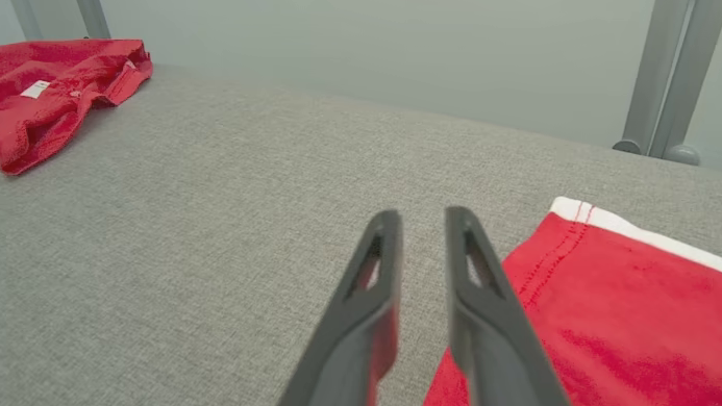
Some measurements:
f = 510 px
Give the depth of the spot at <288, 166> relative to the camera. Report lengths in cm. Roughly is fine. approximately 35 centimetres
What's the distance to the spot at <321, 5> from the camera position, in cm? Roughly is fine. approximately 76 centimetres
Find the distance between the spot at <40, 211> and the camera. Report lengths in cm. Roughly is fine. approximately 32 centimetres
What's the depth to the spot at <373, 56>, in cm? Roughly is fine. approximately 76 centimetres
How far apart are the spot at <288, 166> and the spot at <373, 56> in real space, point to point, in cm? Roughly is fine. approximately 46 centimetres
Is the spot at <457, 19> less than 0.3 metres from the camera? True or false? false
